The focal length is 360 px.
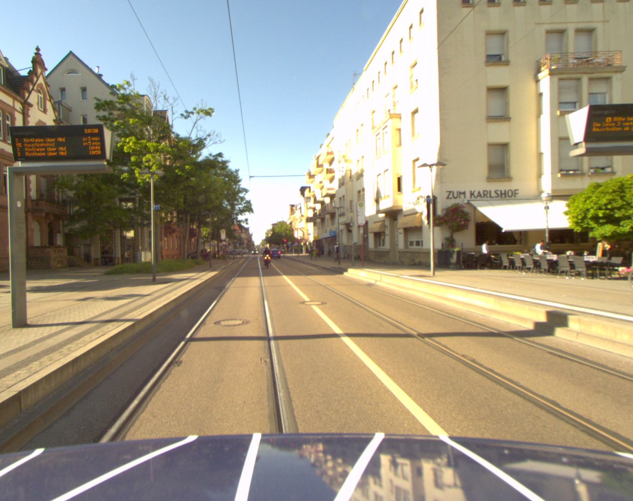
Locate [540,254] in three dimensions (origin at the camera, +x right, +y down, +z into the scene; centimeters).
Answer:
(1054, 19, 1970)

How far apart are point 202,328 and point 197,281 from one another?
23.8 feet

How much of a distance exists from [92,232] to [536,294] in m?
32.6

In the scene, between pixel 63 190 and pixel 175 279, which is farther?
pixel 63 190

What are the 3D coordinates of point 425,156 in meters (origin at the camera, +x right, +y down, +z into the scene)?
(6.58, -5.95, 24.63)

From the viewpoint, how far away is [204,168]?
65.9ft

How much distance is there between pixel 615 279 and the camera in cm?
1691

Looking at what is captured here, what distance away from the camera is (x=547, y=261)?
17.0 meters

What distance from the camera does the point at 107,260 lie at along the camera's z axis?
116ft

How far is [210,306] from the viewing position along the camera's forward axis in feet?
34.1

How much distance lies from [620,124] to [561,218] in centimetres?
1647

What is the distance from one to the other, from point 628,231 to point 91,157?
775 inches

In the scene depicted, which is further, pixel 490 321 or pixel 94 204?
pixel 94 204

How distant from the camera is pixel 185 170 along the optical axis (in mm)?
21479

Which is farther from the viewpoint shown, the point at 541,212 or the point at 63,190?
the point at 63,190

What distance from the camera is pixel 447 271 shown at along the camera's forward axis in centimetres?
2030

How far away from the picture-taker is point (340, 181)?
147 feet

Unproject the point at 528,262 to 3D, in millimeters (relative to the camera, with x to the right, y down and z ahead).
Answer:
(9015, 543, 17740)

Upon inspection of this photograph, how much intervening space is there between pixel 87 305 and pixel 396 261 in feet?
82.4

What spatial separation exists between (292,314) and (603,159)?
6471 mm

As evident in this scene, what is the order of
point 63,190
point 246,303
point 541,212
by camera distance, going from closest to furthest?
point 246,303 < point 541,212 < point 63,190

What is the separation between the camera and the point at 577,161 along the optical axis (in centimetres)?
697

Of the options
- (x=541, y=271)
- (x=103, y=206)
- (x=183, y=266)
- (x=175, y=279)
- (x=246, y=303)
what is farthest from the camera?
(x=103, y=206)
